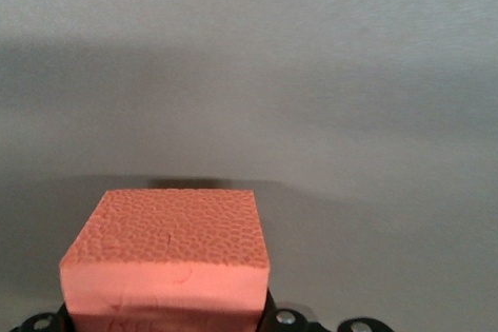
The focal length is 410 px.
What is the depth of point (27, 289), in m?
0.21
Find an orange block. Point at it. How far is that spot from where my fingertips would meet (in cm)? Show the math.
Where the fingertips would meet: at (174, 279), depth ≈ 16.4 cm
Orange block: at (164, 269), depth ≈ 11.4 cm
Forward = object depth - fingertip depth = 11.4 - 16.4 = -5.0 cm
Right of the fingertips ≈ 0.0 cm
Down from the fingertips ≈ -2.1 cm
Total distance = √(forward² + right² + down²) = √((-5.0)² + 0.0² + (-2.1)²) = 5.4 cm
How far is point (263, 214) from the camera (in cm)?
19.2
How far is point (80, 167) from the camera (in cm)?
19.1
